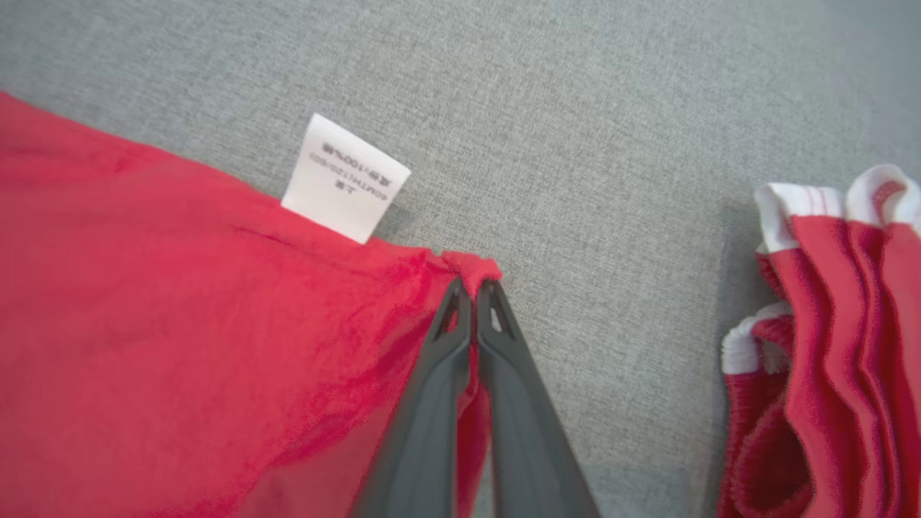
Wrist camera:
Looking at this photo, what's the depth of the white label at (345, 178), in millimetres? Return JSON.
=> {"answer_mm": 92}
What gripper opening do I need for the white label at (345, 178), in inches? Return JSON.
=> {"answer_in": 1.0}
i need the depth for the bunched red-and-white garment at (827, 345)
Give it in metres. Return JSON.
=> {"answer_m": 0.098}
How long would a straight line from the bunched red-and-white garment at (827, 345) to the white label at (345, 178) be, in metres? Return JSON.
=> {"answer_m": 0.143}
